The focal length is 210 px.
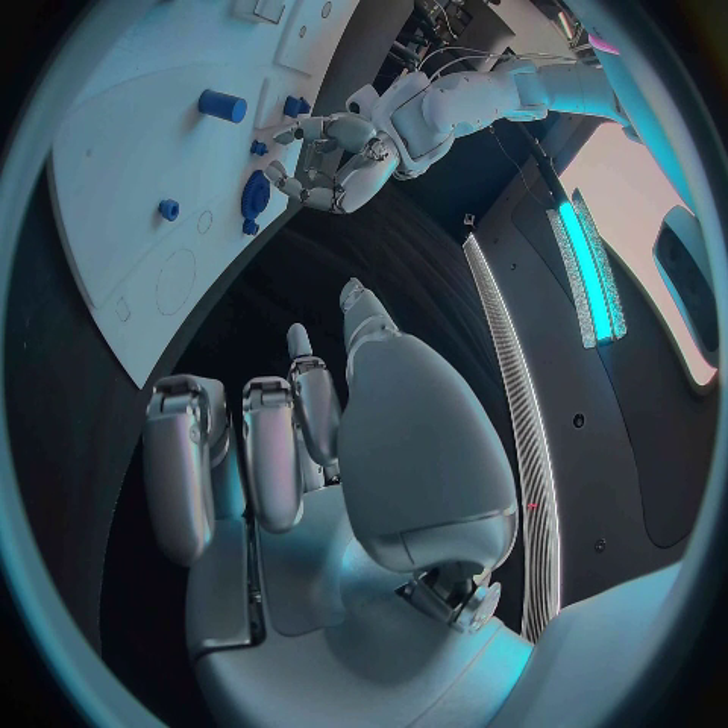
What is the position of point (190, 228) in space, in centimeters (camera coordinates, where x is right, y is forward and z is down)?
(-18.2, 15.9, -11.7)

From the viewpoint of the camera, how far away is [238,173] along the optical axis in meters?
0.194

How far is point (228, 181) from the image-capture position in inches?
7.19

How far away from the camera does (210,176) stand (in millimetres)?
150

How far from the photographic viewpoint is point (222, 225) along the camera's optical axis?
213mm

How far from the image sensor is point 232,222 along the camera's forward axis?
0.767ft

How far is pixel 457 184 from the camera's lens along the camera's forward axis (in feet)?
5.849

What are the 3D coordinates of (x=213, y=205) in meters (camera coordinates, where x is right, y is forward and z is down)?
(-0.171, 0.178, -0.149)

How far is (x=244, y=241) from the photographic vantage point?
0.291 metres

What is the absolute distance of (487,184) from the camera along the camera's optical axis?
1714mm

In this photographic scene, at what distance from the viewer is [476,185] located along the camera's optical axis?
1.751 meters

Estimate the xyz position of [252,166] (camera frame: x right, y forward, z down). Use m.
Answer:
(-0.146, 0.210, -0.218)
